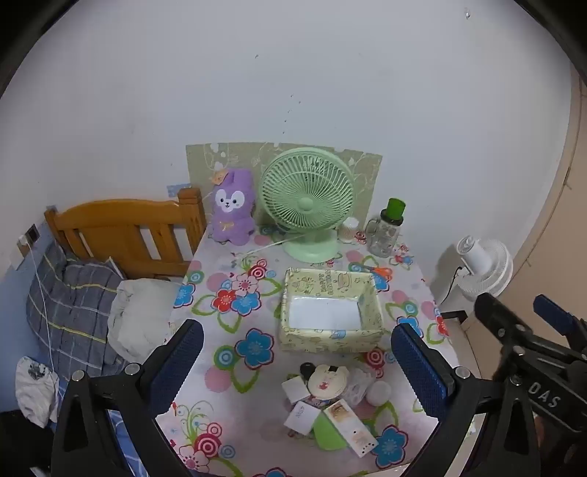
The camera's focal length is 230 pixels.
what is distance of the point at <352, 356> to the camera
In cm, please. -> 44.5
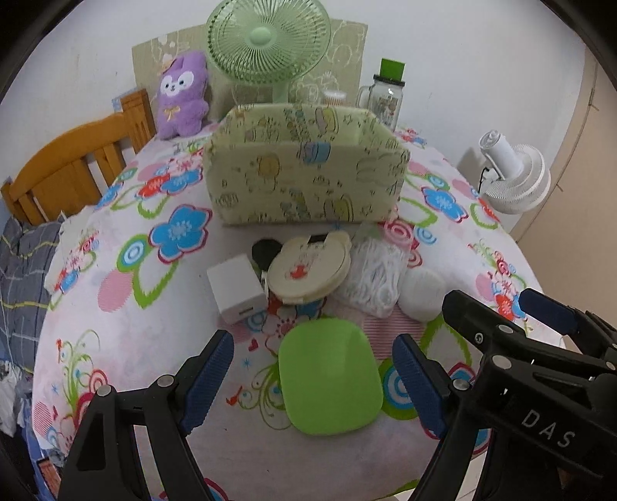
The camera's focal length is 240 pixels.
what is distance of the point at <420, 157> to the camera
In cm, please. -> 41.3
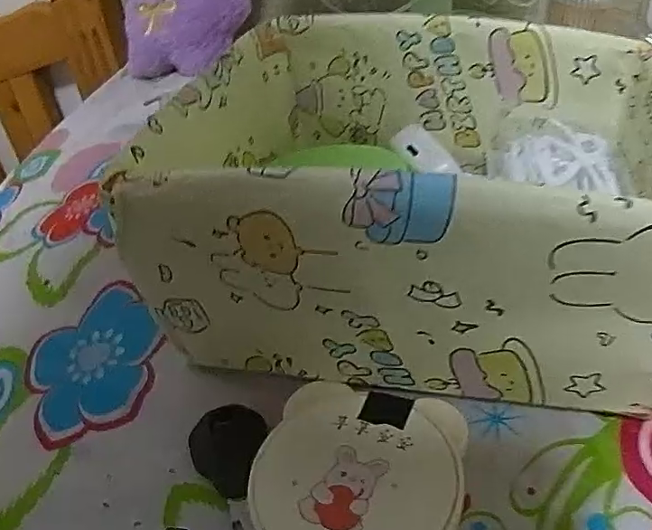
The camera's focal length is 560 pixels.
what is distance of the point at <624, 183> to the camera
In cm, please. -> 21.9
